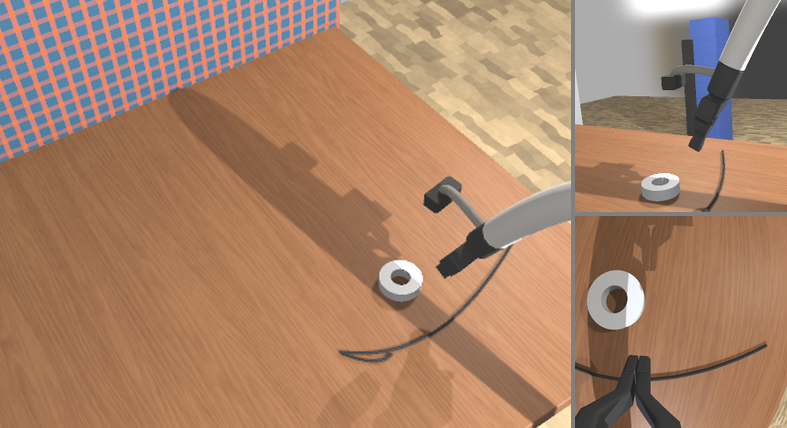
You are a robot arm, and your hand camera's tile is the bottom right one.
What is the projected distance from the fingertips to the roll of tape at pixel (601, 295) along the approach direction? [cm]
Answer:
7.4 cm.
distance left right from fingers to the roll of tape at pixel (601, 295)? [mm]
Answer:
Left: 54 mm.
